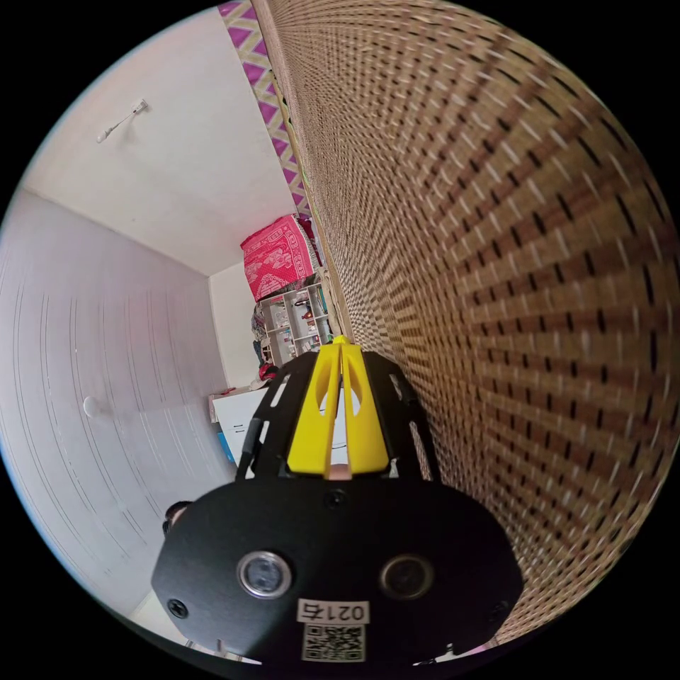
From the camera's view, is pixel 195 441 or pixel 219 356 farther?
pixel 219 356

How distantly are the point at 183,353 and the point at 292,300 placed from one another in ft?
6.62

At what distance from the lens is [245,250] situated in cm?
288.8

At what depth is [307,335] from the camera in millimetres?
3286

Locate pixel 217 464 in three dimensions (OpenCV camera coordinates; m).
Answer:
(-2.120, 1.965, 2.677)

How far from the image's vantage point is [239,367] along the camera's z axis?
3.57 m

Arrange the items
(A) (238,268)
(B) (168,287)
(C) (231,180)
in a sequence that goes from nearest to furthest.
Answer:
(C) (231,180) → (B) (168,287) → (A) (238,268)

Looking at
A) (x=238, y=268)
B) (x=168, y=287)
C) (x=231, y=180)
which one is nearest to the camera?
(x=231, y=180)

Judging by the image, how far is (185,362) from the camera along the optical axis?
264.6 cm

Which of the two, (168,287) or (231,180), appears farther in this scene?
(168,287)

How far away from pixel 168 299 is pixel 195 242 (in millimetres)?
989

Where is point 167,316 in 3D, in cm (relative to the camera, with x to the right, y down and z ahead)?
(-267.0, -46.9, 234.9)

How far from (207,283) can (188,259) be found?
794mm

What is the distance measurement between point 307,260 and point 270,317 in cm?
124.0

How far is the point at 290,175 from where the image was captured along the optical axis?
178.3 centimetres

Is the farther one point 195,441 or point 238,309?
point 238,309

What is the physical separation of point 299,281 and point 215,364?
2265 millimetres

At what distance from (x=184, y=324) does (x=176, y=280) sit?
770 millimetres

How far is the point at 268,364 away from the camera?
3.23 metres

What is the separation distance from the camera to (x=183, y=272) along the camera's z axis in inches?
108.12

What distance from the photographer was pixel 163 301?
2.29m

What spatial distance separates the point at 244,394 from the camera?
276.6cm

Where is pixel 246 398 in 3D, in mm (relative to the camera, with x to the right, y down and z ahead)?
(-1454, 755, 2760)
